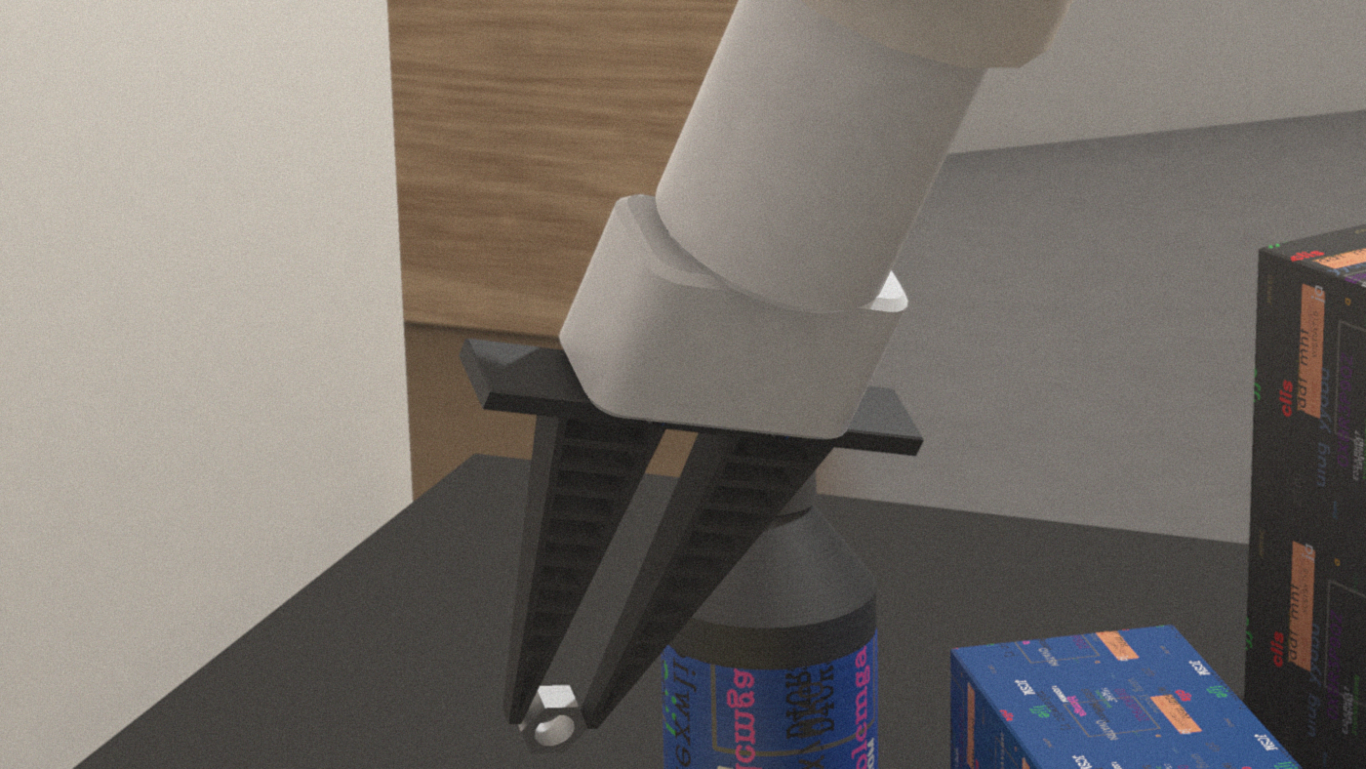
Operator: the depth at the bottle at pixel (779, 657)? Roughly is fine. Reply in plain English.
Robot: Looking through the camera, the bottle at pixel (779, 657) is about 103 centimetres away.
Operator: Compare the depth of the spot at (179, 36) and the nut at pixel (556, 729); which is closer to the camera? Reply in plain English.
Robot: Looking at the spot at (179, 36) and the nut at pixel (556, 729), the camera sits closer to the nut at pixel (556, 729).
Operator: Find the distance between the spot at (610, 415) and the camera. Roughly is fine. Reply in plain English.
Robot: Relative to the camera, the spot at (610, 415) sits at a depth of 83 centimetres.
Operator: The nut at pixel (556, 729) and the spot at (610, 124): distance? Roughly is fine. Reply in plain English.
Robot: The estimated distance from the spot at (610, 124) to the nut at pixel (556, 729) is 254 centimetres.
